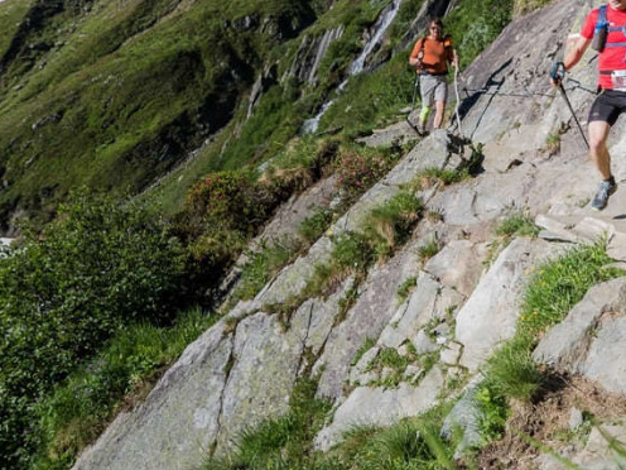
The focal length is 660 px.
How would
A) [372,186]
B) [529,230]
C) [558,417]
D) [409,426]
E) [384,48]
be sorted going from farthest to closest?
[384,48] → [372,186] → [529,230] → [409,426] → [558,417]

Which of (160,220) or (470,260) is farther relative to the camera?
(160,220)

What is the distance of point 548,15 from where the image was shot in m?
16.0

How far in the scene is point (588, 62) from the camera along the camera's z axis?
40.3 feet

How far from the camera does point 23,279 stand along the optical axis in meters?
18.0

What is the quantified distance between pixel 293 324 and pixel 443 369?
4354 millimetres

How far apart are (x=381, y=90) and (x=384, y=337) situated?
19.9 meters

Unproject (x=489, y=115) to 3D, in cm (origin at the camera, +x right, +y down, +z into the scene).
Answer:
(390, -257, 1409)

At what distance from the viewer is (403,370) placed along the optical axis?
875 centimetres

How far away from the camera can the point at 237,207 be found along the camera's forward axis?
18214 millimetres

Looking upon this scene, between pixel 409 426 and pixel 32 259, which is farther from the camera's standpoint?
pixel 32 259

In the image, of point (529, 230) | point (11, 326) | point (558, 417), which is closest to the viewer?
point (558, 417)

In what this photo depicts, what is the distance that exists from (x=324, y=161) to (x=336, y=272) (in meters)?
6.88

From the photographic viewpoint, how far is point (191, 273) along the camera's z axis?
17.2 metres

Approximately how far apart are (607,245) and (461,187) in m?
5.05

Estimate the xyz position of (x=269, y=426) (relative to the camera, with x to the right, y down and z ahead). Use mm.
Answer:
(-589, 2921, 10058)

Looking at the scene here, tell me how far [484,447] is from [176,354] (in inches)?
384

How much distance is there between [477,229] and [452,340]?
2368 mm

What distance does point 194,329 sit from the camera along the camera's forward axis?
48.4 ft

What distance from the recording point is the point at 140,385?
14.0 metres

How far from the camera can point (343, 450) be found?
26.0 feet

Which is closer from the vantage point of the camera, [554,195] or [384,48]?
[554,195]

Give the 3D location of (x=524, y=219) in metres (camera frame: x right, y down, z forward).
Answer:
(2.99, -0.22, 8.88)
